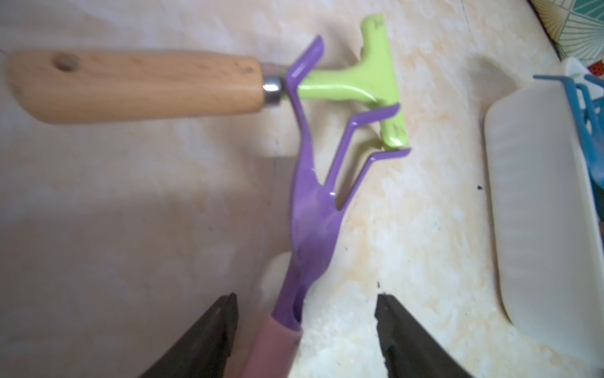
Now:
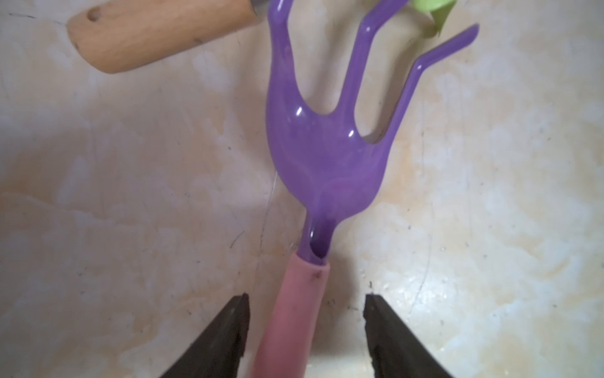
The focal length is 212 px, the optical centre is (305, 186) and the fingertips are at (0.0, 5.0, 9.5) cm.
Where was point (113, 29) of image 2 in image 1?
[93, 87]
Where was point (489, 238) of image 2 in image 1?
[413, 303]
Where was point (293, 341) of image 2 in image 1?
out of view
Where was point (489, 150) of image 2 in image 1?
[411, 236]
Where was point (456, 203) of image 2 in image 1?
[395, 276]
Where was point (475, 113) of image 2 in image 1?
[404, 208]
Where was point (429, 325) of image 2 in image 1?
out of view
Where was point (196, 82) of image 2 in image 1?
[176, 149]
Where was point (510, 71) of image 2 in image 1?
[420, 181]
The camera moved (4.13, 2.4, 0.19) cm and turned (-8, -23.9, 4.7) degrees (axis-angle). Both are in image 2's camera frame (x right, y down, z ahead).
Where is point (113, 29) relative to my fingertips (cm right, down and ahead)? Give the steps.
In image 1: (93, 87)
Lens distortion: small
Corrected for the turn = (93, 87) rotated by (8, 23.9, -4.7) degrees = (210, 91)
Shift in x = 210 - 113 = 97 px
Pixels from centre = 210 - 305 = -95 px
Depth = (focal length * move right - pixels from centre * move ahead) / shift = (212 * 4.13 - (-95) * 0.19) / 97 = (875.56 - (-18.05)) / 97 = 893.61 / 97 = 9.2 cm
Right of the camera ≈ -8.4 cm
Down from the camera ≈ -6.4 cm
From the fingertips = (right, down, depth) - fingertips = (-8.4, -6.4, 9.2) - (0.0, 5.0, 9.5) = (-8.4, -11.4, -0.3) cm
If I closed now, would that point be between the fingertips? no
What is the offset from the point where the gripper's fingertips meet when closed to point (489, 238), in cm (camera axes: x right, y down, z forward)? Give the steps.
In image 1: (413, 303)
Lens distortion: small
Corrected for the turn = (413, 303) rotated by (8, 23.9, -4.7) degrees = (561, 288)
Shift in x = 561 - 489 = 72 px
Pixels from centre = 561 - 305 = 256 px
Depth = (focal length * move right - pixels from centre * move ahead) / shift = (212 * 4.13 - 256 * 0.19) / 72 = (875.56 - 48.64) / 72 = 826.92 / 72 = 11.5 cm
Right of the camera ≈ 10.0 cm
Down from the camera ≈ 2.6 cm
From the fingertips = (right, down, depth) - fingertips = (10.0, 2.6, 11.5) - (0.0, 5.0, 9.5) = (10.0, -2.4, 2.0) cm
If I closed now, would that point be between the fingertips? no
